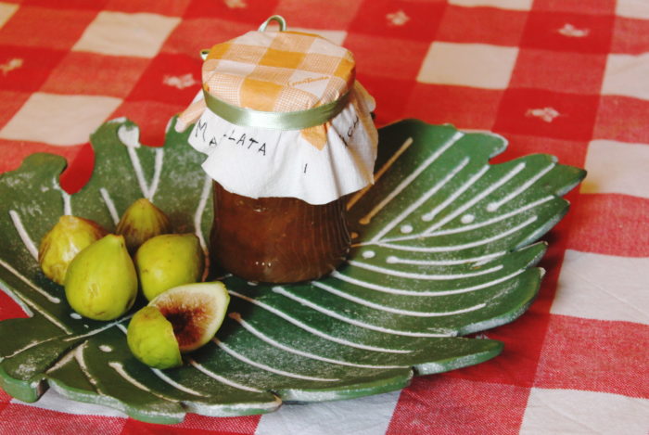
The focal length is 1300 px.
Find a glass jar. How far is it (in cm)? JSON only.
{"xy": [277, 237], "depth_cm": 69.8}
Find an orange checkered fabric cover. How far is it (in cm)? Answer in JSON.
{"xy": [276, 74], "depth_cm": 66.0}
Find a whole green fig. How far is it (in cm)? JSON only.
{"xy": [102, 280], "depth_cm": 66.0}
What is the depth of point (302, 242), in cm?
70.5
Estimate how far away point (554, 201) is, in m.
0.742
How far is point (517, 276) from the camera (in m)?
0.690
